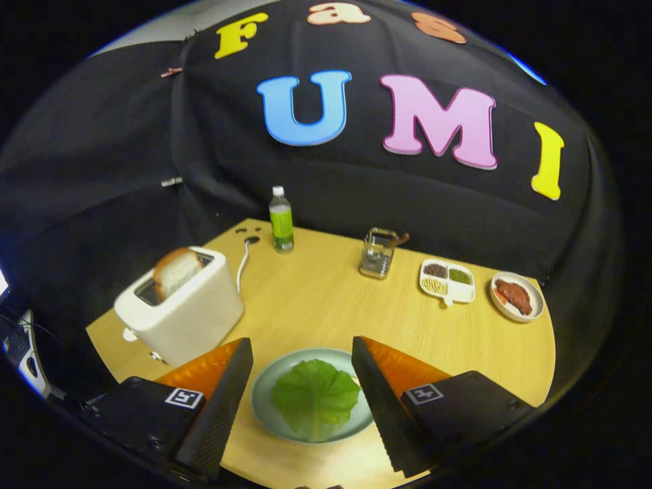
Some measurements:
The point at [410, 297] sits 19.3in from the camera.
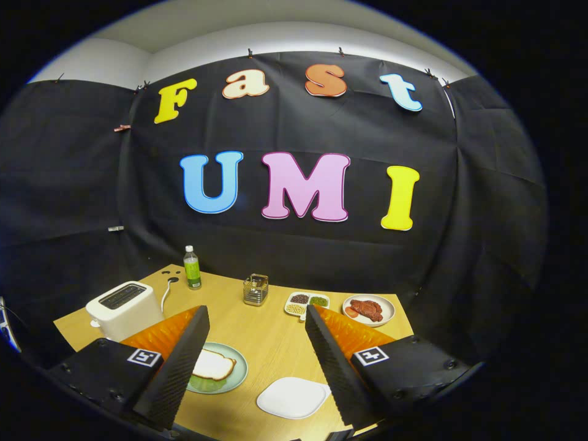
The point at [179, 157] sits 32.8in from the camera.
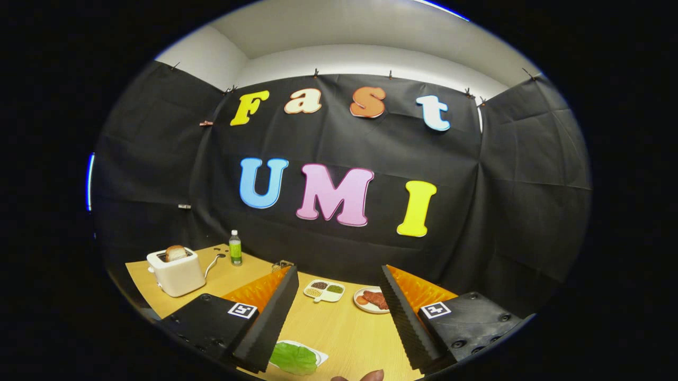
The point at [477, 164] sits 28.1in from the camera.
